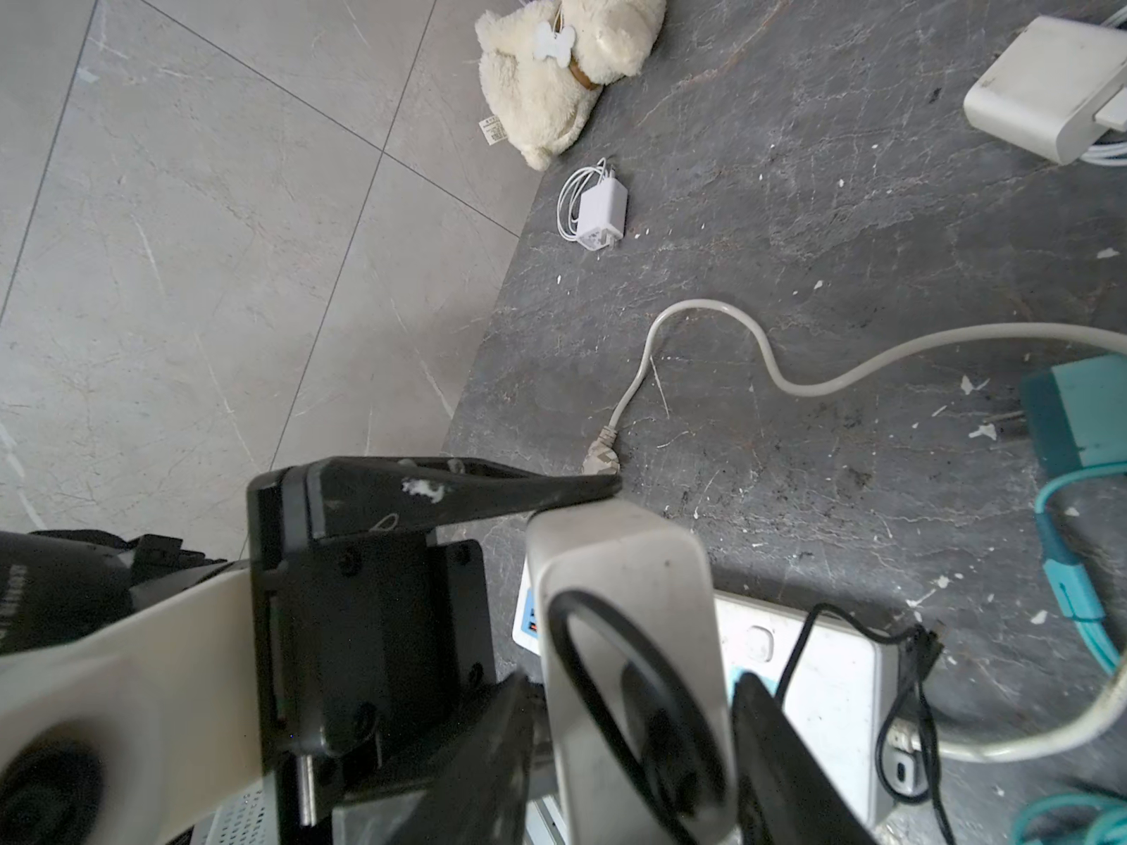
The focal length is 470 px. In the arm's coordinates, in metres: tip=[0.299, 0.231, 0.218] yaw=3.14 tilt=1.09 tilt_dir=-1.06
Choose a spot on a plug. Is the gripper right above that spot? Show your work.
Plug: at (627, 585)
Going straight down, the gripper lands at: (912, 659)
Gap right in the image ≈ 0.015 m, ignoring height (the point only appears left of the landing spot because of the viewpoint)
Gap up in the image ≈ 0.017 m
Image right, in the arm's axes = (cos(yaw), sin(yaw)) = (cos(3.14), sin(3.14)) = (-1.000, 0.002)
Image up, in the arm's axes = (-sin(yaw), cos(yaw)) = (-0.002, -1.000)
Move = gap right × image right + gap up × image up = 0.015 × (-1.000, 0.002) + 0.017 × (-0.002, -1.000) = (-0.015, -0.017) m
Target = tip + move = (0.299, 0.231) + (-0.015, -0.017) = (0.284, 0.214) m
Length of the move = √((-0.015)² + (-0.017)²) = 0.023 m
Lined up (within 0.02 m)? 0.023 ≥ 0.02, so no
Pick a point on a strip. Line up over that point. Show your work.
Strip: at (827, 659)
Going straight down, the gripper lands at: (912, 659)
Gap right in the image ≈ -0.031 m
Gap up in the image ≈ 0.001 m
Image right, in the arm's axes = (cos(yaw), sin(yaw)) = (cos(3.14), sin(3.14)) = (-1.000, 0.002)
Image up, in the arm's axes = (-sin(yaw), cos(yaw)) = (-0.002, -1.000)
Move = gap right × image right + gap up × image up = -0.031 × (-1.000, 0.002) + 0.001 × (-0.002, -1.000) = (0.031, -0.001) m
Target = tip + move = (0.299, 0.231) + (0.031, -0.001) = (0.330, 0.230) m
Length of the move = √(0.031² + (-0.001)²) = 0.031 m
Lined up already (within 0.02 m)? 0.031 ≥ 0.02, so no
